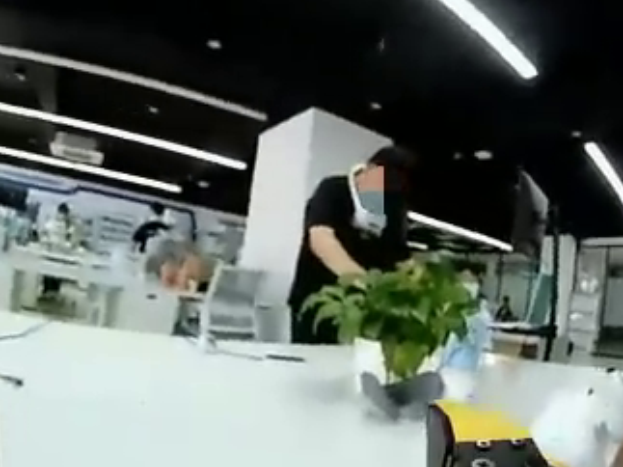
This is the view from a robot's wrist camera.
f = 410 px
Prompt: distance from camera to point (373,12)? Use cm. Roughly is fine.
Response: Around 227 centimetres.

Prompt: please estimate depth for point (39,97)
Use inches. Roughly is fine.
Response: Around 137 inches.

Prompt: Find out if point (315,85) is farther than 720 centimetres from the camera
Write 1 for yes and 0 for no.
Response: 0

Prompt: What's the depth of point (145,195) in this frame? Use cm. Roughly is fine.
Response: Around 463 centimetres.

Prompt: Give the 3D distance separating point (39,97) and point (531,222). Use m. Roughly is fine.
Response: Around 4.50 metres.

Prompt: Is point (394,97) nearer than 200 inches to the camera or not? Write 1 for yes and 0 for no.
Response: 1

